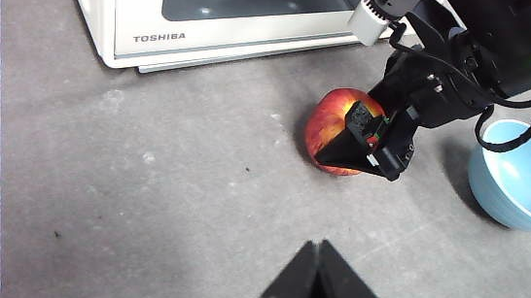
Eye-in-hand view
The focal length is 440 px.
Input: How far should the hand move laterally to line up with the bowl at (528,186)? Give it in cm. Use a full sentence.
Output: To line the gripper up with the bowl, it needs to move 22.8 cm to the right.
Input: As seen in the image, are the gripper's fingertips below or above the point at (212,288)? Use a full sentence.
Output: The gripper's fingertips appear above the point at (212,288) in the image.
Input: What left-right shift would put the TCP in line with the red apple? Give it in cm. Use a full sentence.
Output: To line the gripper up with the red apple, it needs to move 0.6 cm to the right.
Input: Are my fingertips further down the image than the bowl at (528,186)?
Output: Yes.
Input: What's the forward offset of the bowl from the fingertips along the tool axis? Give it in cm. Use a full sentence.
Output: Along the gripper's pointing direction, the bowl lies ahead of the fingertips by 33.3 cm.
